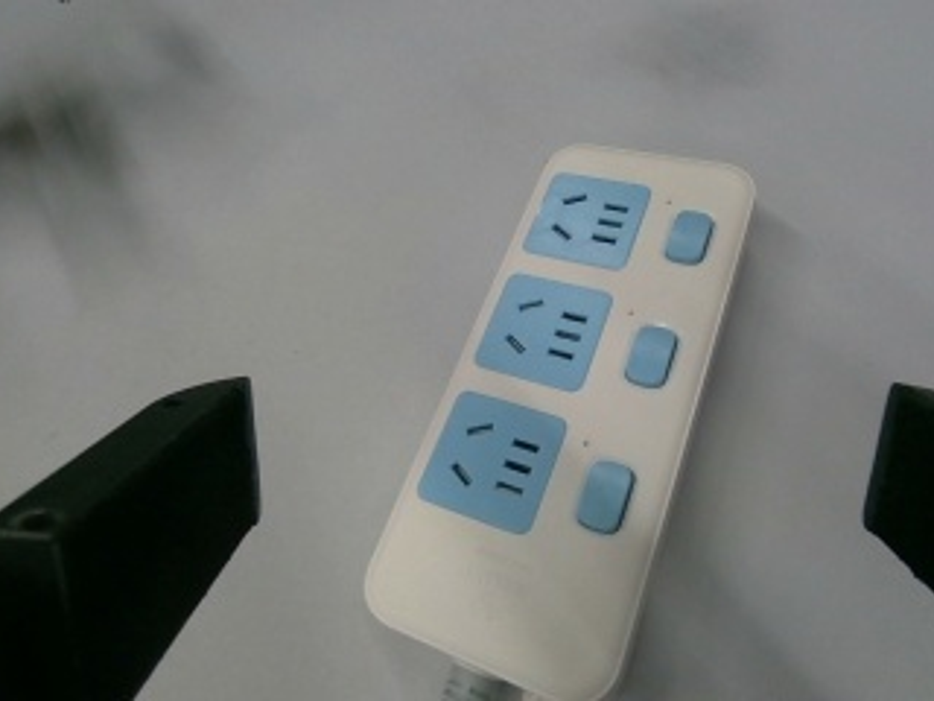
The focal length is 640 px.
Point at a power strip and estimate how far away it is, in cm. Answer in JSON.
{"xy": [564, 407], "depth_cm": 17.9}
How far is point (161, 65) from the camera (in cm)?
36.1
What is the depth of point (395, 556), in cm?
17.1
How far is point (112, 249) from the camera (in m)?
0.300
